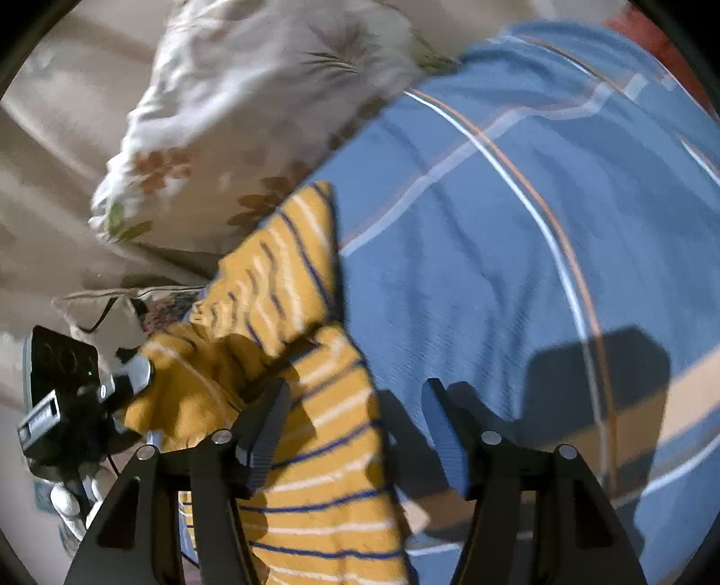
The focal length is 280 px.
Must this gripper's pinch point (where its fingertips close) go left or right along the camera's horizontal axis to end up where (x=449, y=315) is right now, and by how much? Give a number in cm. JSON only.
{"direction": "right", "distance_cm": 5.2}

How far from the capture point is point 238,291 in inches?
12.01

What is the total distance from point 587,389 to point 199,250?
19.64 inches

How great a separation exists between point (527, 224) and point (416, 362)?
10.3 centimetres

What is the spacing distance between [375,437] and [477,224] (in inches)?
5.61

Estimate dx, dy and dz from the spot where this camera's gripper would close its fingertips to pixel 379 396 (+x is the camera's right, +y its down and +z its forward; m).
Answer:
(0.014, 0.018, 0.038)

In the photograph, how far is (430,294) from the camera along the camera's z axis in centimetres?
16.2

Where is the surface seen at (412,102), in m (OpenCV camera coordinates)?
(0.059, -0.214, 0.223)

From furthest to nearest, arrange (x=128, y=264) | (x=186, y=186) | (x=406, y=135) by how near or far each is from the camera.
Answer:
(x=128, y=264) → (x=186, y=186) → (x=406, y=135)

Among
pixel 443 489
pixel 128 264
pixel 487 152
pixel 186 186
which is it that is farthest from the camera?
pixel 128 264

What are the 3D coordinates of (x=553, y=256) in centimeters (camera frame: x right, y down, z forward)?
(10.4, -2.8, 11.6)

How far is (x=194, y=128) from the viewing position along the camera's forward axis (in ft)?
0.664

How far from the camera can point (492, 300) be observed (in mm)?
135

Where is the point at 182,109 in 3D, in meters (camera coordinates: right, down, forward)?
(-0.175, -0.203, 0.182)

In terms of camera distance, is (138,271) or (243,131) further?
(138,271)

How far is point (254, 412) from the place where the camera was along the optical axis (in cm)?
8.5

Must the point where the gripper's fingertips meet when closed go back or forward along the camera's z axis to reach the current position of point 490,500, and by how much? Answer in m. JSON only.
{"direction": "back", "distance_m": 0.082}

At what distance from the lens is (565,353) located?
0.334 feet

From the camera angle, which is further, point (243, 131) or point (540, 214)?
point (243, 131)

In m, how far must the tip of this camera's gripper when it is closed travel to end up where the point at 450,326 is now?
0.062

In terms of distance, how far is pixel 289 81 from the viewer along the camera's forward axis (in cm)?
19.9

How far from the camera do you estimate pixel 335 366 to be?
19.3 centimetres

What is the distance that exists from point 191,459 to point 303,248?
19.2 cm

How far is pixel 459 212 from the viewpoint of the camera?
6.34 inches

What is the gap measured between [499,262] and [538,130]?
0.109m

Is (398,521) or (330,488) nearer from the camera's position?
(398,521)

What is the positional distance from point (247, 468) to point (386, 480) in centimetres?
10.7
